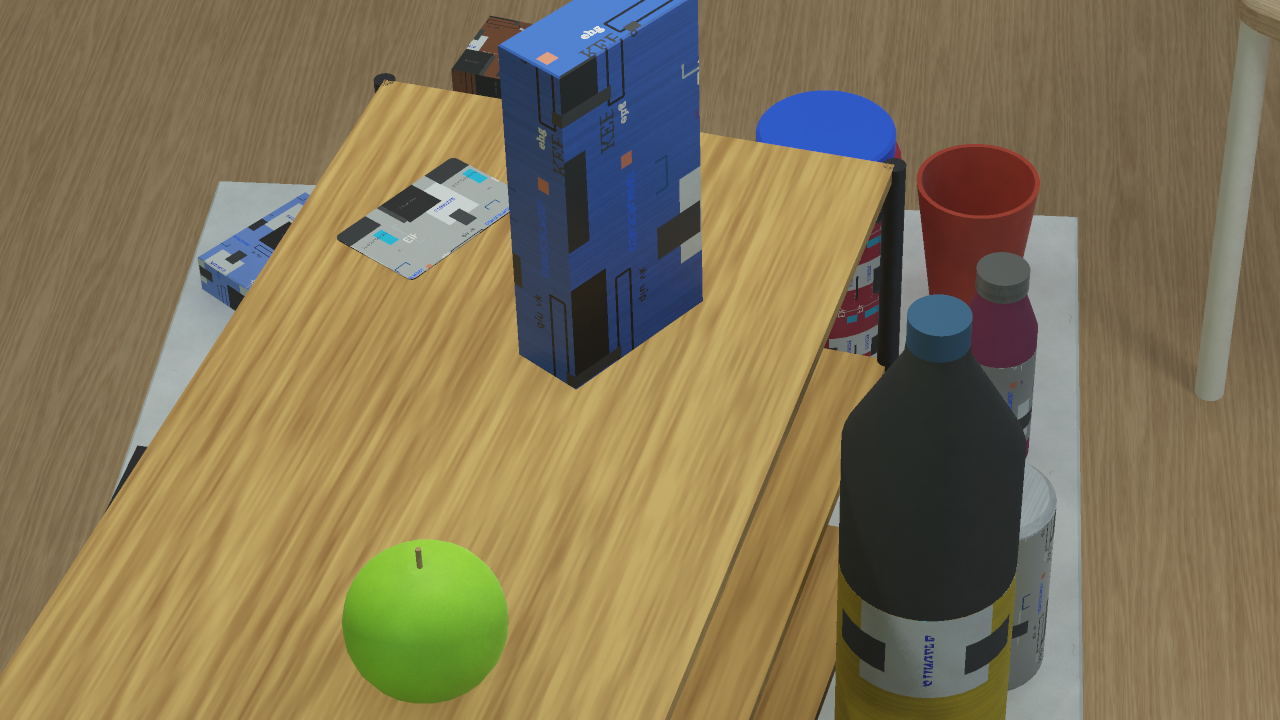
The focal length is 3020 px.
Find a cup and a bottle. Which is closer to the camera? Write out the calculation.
Cup: at (973, 212), depth ≈ 187.3 cm
Bottle: at (928, 532), depth ≈ 141.7 cm
Compare the depths: 141.7 < 187.3
Closer: bottle
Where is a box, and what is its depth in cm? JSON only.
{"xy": [602, 179], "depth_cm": 135.3}
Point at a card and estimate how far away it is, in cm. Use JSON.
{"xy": [429, 219], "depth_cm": 151.4}
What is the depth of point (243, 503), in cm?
136.2
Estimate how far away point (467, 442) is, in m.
1.389
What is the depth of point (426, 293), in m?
1.471
